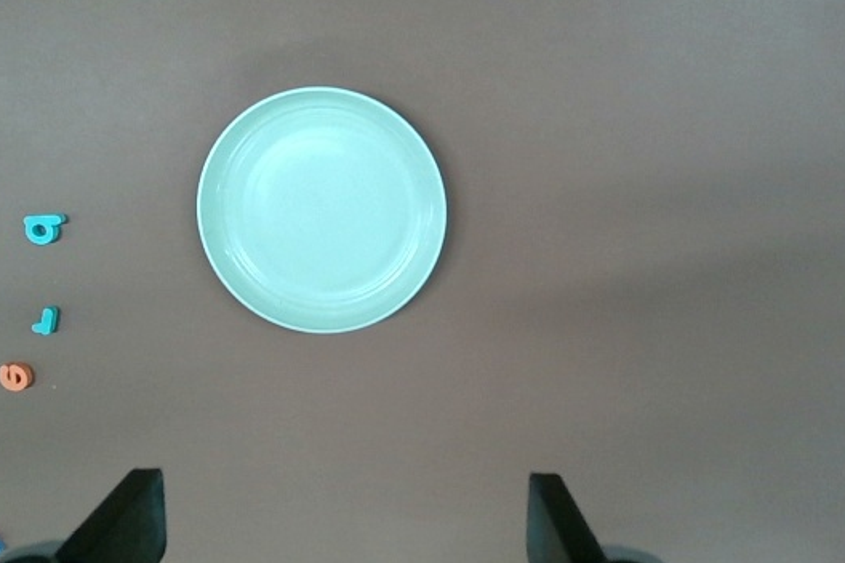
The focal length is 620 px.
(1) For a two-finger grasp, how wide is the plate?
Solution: roughly 19.8 centimeters
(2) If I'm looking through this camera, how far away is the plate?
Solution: roughly 51.1 centimeters
